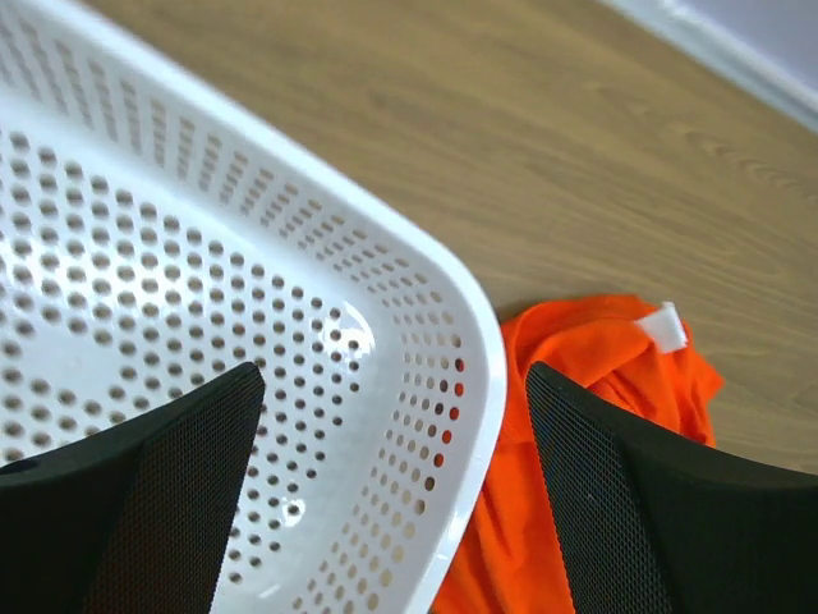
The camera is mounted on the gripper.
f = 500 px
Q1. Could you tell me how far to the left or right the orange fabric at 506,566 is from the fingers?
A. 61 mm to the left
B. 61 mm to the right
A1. B. 61 mm to the right

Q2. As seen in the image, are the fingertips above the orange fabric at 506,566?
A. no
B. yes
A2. B. yes

